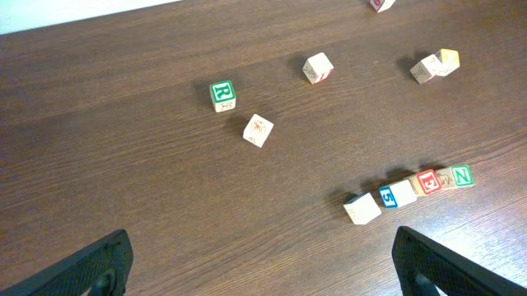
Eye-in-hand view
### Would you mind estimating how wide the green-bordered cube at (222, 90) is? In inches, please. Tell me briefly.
Somewhere near 1.3 inches.

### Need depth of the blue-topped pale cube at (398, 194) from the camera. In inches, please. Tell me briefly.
Maybe 14.0 inches.

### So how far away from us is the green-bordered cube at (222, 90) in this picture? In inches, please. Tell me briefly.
Its depth is about 14.5 inches.

